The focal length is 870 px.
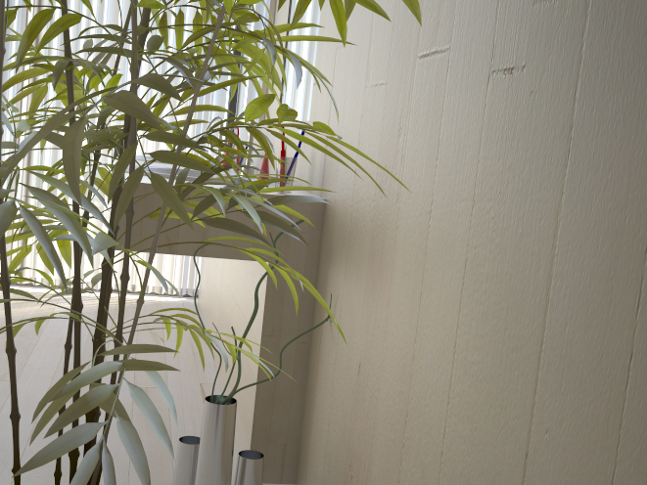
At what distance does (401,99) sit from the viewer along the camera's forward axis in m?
1.66

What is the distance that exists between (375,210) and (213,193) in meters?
0.84

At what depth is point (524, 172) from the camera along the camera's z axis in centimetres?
110

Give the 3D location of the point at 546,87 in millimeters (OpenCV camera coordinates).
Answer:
(268, -187, 1059)

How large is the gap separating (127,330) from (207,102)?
1385 millimetres

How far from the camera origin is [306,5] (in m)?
1.07

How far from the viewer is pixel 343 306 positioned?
198 cm

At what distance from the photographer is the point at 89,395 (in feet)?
2.94

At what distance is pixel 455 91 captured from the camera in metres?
1.37

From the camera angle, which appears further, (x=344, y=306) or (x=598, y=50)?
(x=344, y=306)

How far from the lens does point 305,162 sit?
8.48ft

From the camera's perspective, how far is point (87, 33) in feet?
14.5

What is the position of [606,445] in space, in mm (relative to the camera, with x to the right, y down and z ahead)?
(277, 199, 867)

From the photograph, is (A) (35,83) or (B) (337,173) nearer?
(A) (35,83)

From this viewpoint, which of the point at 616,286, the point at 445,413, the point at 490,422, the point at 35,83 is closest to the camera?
the point at 616,286

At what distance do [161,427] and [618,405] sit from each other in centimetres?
46

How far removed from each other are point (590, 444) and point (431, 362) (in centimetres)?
49

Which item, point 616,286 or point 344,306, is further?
point 344,306

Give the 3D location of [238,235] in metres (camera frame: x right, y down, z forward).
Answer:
(-0.22, -0.02, 2.22)

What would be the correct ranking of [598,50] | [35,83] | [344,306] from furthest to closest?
[344,306]
[35,83]
[598,50]

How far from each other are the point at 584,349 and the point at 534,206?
0.69ft

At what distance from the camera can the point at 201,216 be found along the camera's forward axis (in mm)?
2196

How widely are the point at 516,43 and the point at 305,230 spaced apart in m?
1.16
